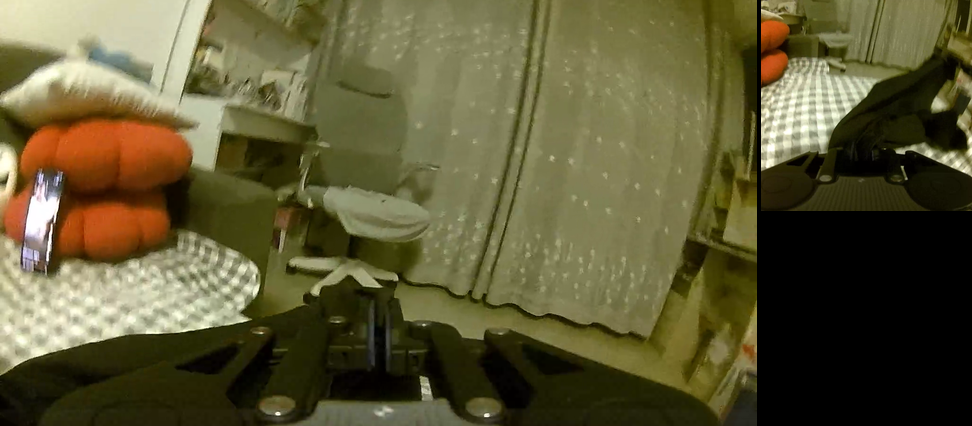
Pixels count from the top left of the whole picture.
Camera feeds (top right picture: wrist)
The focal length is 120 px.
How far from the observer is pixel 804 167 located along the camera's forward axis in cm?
6.4

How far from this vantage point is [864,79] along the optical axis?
0.436 m

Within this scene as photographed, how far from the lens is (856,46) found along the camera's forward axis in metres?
1.667

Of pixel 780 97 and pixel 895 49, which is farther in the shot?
pixel 895 49

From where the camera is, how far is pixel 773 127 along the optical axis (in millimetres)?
183

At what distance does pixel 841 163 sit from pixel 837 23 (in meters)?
1.719

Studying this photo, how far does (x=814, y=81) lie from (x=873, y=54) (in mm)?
1614

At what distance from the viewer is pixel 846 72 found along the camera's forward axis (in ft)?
4.711

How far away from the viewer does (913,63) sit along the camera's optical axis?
1941 millimetres

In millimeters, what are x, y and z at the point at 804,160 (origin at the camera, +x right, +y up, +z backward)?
(-46, -41, -75)

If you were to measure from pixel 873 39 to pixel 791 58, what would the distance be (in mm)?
1441

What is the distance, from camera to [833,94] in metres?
0.312

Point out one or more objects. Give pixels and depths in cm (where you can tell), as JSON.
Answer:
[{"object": "black garment", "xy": [895, 110]}, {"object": "orange cushions", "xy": [761, 53]}, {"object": "checked bed", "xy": [794, 117], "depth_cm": 21.6}]

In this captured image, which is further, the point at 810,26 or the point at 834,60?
the point at 834,60

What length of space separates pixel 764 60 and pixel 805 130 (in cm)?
31.5

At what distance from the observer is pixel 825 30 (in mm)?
1252

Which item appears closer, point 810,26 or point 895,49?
point 810,26

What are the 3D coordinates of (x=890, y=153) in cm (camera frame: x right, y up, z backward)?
(2.0, -3.9, -9.1)
